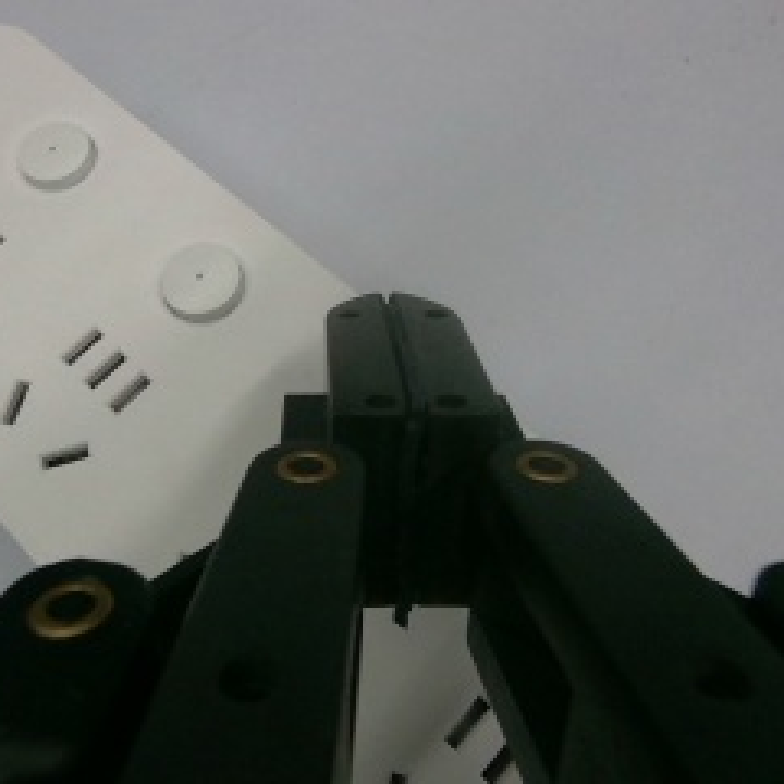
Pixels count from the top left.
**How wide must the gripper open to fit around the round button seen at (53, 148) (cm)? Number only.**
1.4

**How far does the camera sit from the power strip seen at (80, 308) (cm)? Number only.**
12.5

